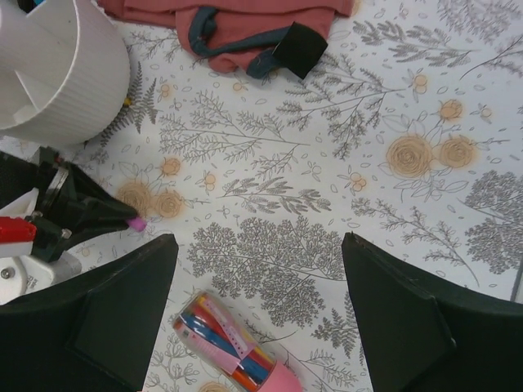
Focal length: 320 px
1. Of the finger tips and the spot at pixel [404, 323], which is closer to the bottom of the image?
The spot at pixel [404, 323]
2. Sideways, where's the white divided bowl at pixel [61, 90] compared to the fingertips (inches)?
Left: 6.1 inches
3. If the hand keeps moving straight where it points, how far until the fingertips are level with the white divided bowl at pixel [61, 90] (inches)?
5.6 inches
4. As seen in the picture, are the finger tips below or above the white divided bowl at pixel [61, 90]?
Below
